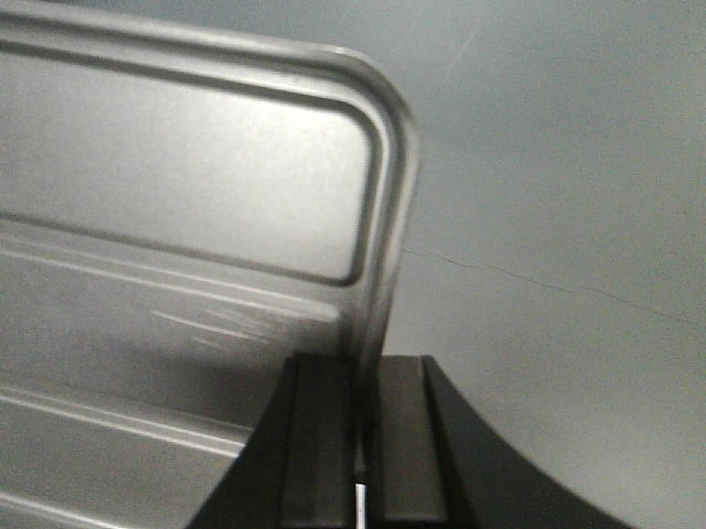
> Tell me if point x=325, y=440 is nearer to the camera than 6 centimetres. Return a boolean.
false
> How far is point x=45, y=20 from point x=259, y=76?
43 millimetres
